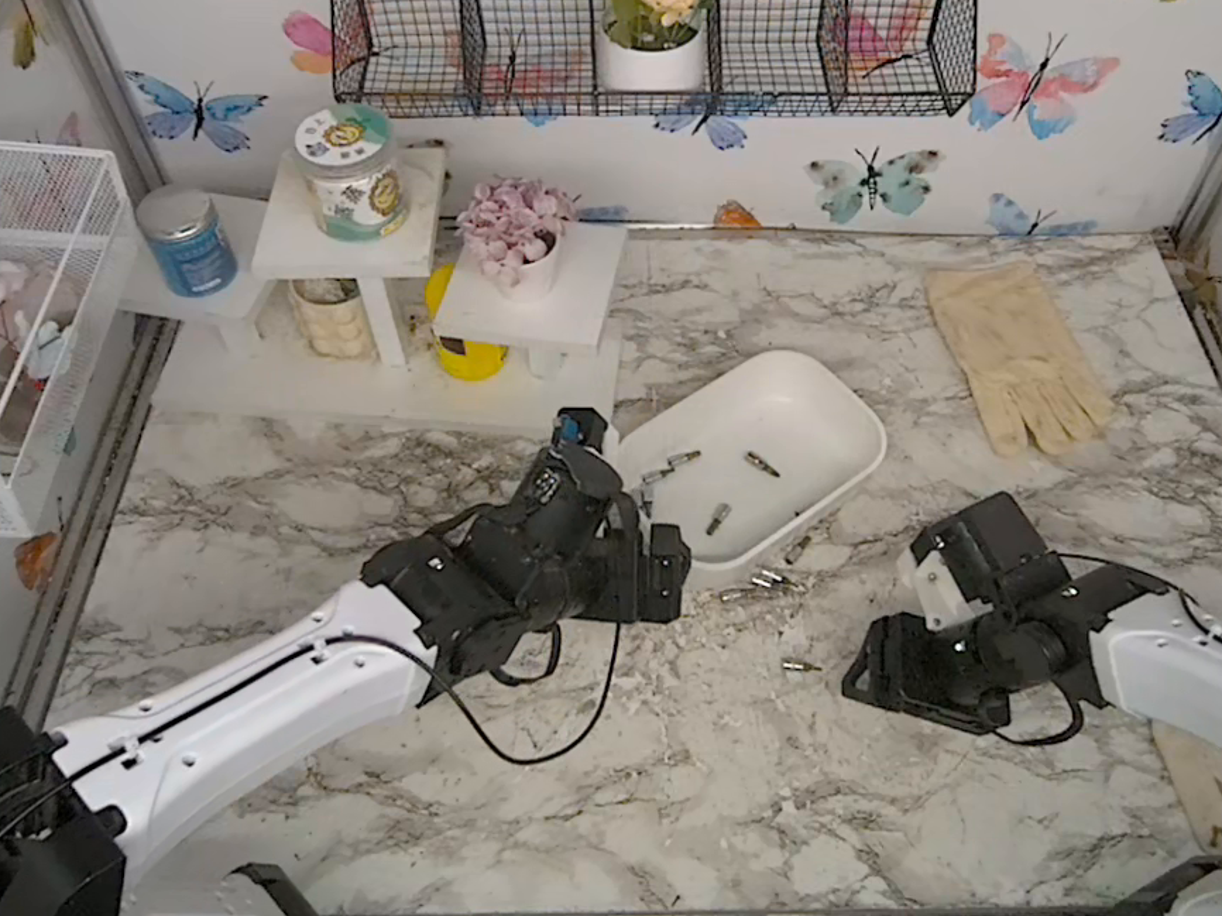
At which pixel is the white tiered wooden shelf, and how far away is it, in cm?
(401, 332), 107.0 cm
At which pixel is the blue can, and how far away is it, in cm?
(194, 251), 92.1 cm
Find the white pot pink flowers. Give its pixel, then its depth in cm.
(515, 226), 88.5 cm
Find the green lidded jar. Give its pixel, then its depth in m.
(357, 184), 0.859 m
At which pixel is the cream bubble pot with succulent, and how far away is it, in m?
(332, 314), 1.052 m
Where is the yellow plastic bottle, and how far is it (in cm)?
(467, 362), 105.2 cm
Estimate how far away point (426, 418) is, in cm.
108.2
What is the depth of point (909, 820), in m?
0.836
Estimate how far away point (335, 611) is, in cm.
55.0
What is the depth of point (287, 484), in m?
1.029
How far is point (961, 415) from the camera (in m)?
1.079
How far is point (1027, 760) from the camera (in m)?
0.864
